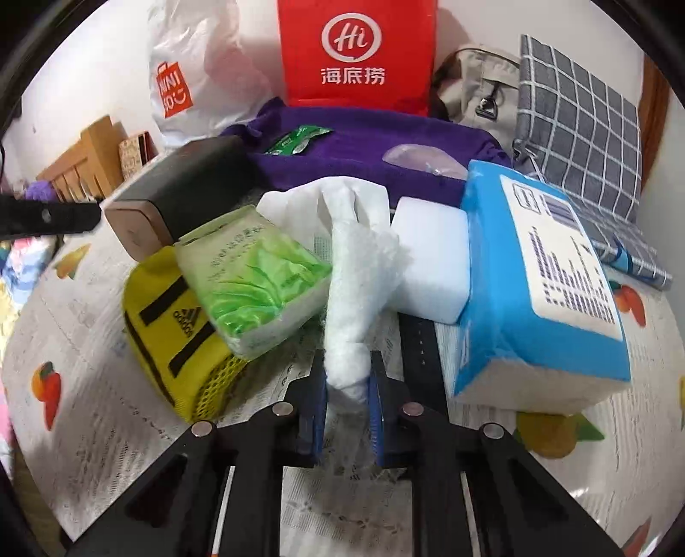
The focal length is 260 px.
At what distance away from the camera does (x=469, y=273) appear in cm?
13.0

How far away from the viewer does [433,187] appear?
0.189 m

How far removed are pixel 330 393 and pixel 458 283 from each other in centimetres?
8.2

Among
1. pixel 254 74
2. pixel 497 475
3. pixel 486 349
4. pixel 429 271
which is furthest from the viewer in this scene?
pixel 254 74

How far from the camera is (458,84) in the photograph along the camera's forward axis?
0.279 metres

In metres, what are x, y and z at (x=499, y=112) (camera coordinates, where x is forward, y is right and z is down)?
(0.262, 0.214, -0.253)

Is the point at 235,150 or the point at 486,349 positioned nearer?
the point at 486,349

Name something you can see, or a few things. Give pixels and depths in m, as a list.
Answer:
- white cloth (357, 274): 0.110 m
- blue tissue pack (544, 279): 0.090 m
- green tissue pack (253, 279): 0.104 m
- white sponge block (430, 261): 0.134 m
- yellow pouch (171, 330): 0.125 m

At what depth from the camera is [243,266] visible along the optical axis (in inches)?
4.22

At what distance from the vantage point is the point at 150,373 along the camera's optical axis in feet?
0.348

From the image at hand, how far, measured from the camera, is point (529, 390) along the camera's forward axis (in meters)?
0.085

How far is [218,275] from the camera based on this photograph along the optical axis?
103mm

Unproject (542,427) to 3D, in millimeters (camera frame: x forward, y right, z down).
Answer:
(101, 107, 75)

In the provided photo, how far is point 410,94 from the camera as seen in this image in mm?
292

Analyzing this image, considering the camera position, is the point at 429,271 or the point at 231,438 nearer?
the point at 231,438

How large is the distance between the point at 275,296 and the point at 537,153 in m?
0.344

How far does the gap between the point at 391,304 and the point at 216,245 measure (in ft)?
0.321

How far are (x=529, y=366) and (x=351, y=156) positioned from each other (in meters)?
0.277
